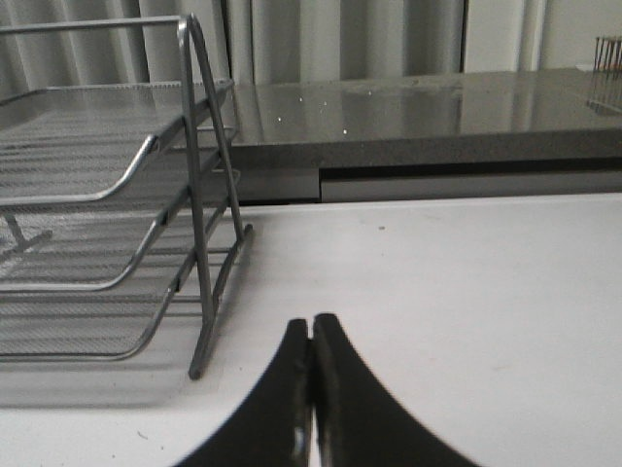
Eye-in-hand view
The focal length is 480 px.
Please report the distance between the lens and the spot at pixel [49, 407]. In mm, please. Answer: 370 mm
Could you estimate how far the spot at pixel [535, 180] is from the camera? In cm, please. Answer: 67.3 cm
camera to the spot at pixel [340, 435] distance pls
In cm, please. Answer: 6.7 cm
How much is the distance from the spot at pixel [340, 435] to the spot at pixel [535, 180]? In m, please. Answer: 0.687 m
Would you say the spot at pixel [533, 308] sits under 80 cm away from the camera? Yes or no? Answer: Yes
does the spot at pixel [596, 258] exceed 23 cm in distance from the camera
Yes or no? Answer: Yes
